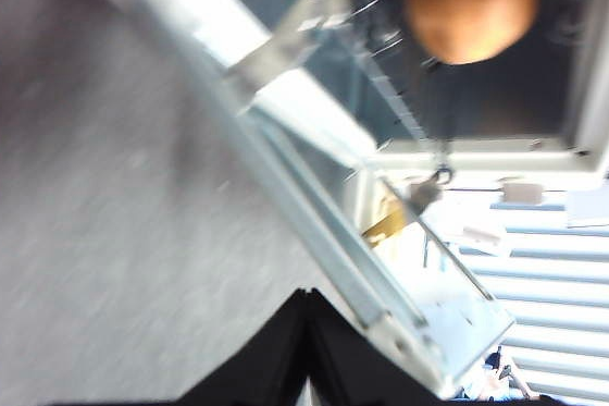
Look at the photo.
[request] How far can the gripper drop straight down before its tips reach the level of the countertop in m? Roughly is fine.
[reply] 0.12
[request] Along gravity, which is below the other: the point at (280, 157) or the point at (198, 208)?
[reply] point at (198, 208)
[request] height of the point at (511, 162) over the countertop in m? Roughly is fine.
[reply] 0.15
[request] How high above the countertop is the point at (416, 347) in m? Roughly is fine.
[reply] 0.14
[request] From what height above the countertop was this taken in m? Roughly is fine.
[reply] 0.17
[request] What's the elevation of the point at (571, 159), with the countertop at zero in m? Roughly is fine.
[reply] 0.19
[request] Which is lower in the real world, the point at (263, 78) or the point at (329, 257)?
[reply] point at (263, 78)
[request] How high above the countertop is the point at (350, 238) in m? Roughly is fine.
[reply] 0.11
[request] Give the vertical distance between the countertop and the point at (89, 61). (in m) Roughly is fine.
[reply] 0.00
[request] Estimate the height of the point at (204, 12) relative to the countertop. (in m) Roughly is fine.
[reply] 0.05
